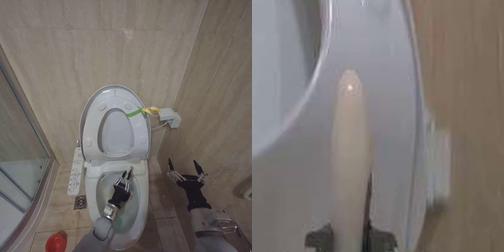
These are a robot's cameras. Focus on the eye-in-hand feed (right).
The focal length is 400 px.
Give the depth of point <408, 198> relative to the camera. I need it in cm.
33.3
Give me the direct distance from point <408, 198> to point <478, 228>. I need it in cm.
30.5
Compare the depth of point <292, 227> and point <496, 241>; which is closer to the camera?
point <292, 227>
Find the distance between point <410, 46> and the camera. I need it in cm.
34.1
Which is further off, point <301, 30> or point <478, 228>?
point <478, 228>
